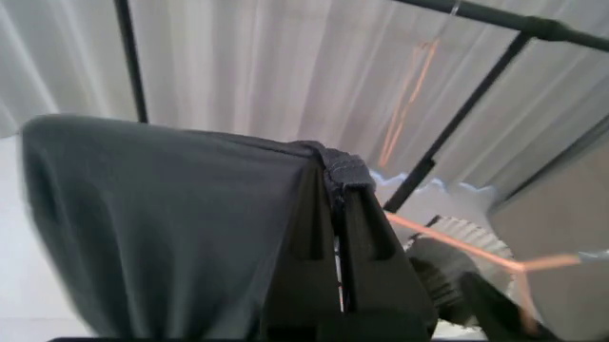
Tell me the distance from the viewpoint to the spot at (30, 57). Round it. 1.1 m
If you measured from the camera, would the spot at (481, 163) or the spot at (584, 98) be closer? the spot at (584, 98)
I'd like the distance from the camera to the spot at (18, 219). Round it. 1.2 m
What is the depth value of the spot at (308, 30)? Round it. 1.1 m
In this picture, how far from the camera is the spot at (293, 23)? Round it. 1.1 m
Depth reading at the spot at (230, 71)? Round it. 1.3 m
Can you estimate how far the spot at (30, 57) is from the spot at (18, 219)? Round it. 0.6 m
